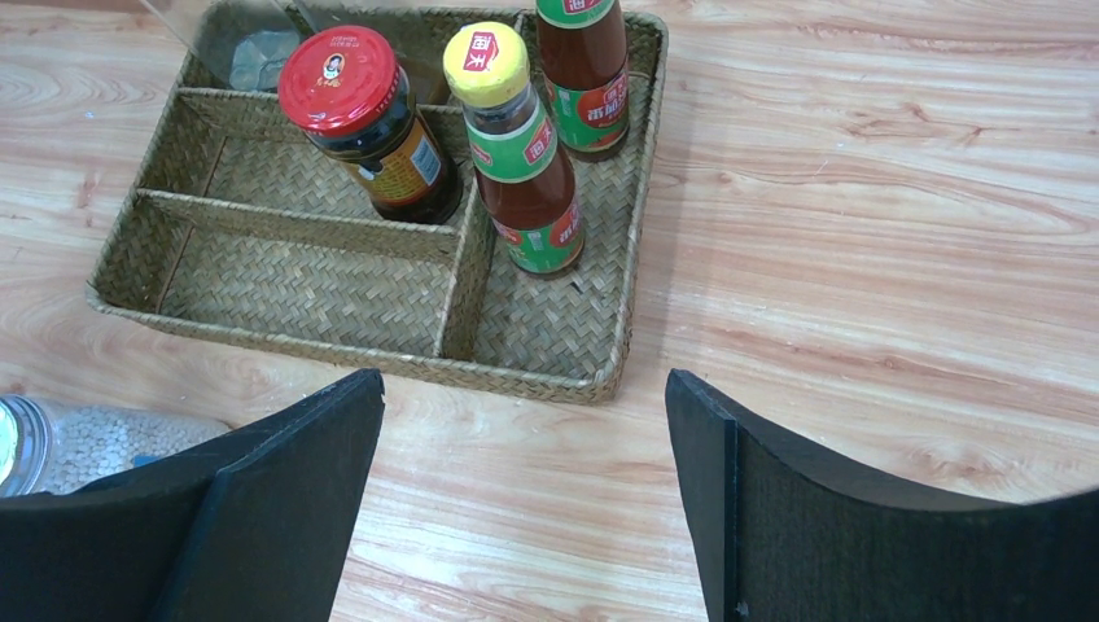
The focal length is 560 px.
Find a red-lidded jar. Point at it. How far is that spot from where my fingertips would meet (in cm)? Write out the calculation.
Where the fingertips would meet: pixel (522, 381), depth ≈ 14.9 cm
Red-lidded jar: pixel (345, 93), depth ≈ 28.4 cm
Forward = object depth - fingertip depth = 28.4 - 14.9 = 13.5 cm
Right of the fingertips ≈ -9.6 cm
Down from the fingertips ≈ -13.0 cm
Total distance = √(forward² + right² + down²) = √(13.5² + (-9.6)² + (-13.0)²) = 21.1 cm
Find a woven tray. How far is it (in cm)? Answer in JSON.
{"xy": [253, 259], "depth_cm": 42.4}
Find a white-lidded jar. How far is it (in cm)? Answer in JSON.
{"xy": [70, 443], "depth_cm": 26.7}
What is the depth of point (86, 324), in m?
0.430
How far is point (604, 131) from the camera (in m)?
0.369
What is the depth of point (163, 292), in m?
0.423
